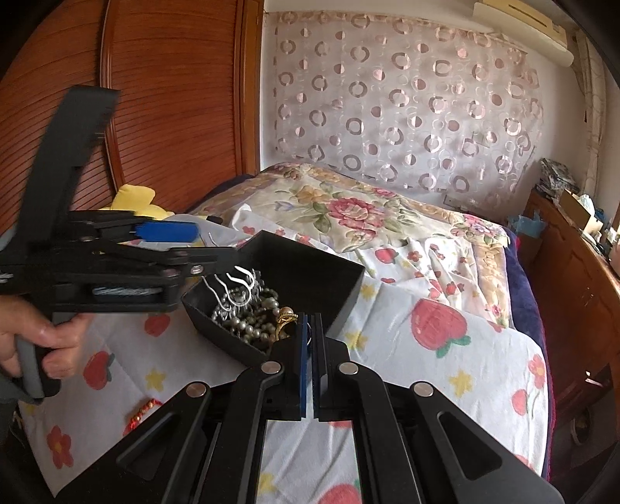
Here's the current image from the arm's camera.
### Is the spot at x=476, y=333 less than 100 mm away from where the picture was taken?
No

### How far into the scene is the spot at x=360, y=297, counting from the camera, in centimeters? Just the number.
27.6

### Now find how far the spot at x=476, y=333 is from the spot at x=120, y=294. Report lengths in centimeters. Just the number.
33.3

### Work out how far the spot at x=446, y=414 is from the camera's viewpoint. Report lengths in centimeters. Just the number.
5.2

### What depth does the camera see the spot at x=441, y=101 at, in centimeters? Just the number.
127.2

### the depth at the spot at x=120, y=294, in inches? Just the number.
3.2

